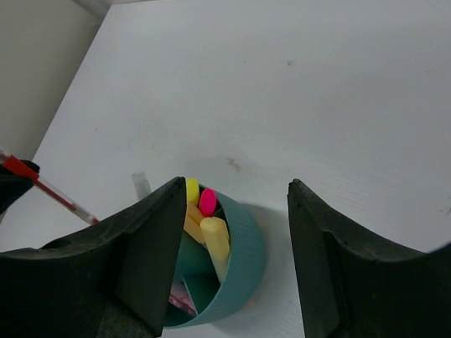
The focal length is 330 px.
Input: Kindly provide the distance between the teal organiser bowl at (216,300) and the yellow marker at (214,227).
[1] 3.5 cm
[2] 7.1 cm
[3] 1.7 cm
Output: 2
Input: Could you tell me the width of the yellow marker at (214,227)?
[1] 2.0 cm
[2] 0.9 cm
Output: 1
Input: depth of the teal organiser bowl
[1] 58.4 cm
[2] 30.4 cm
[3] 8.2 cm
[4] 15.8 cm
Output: 2
